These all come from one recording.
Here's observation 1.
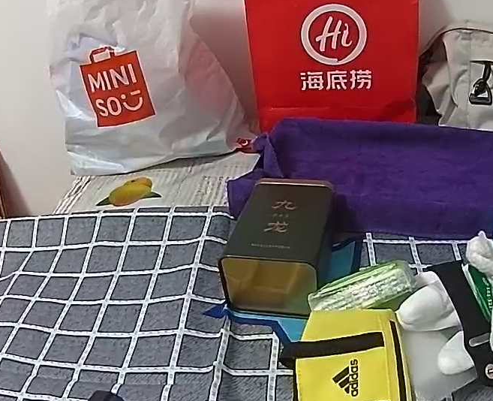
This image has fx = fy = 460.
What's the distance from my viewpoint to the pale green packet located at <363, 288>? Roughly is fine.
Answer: 31 centimeters
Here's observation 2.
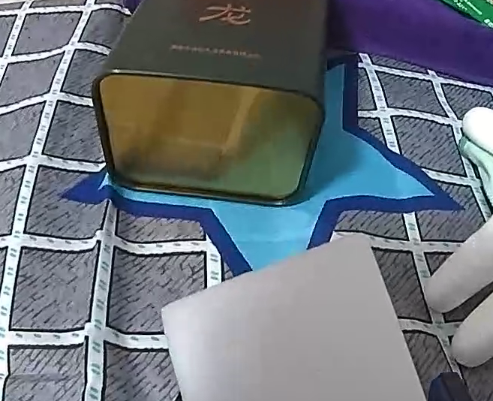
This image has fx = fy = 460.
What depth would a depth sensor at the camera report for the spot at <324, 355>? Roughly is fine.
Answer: 9 centimeters
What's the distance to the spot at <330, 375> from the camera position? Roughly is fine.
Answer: 9 centimeters
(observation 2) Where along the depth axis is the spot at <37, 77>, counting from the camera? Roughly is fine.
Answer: 22 centimeters
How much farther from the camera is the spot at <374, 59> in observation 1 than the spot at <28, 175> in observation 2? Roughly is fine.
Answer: 40 centimeters
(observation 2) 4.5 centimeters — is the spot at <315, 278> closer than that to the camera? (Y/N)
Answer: N
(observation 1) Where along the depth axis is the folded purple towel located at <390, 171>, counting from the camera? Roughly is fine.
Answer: 55 centimeters
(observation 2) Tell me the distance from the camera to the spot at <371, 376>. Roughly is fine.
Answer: 8 centimeters
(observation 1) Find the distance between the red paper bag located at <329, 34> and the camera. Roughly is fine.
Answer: 58 centimeters
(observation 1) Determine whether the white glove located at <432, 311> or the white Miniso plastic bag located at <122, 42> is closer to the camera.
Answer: the white glove
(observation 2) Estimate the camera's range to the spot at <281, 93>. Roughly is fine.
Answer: 14 centimeters
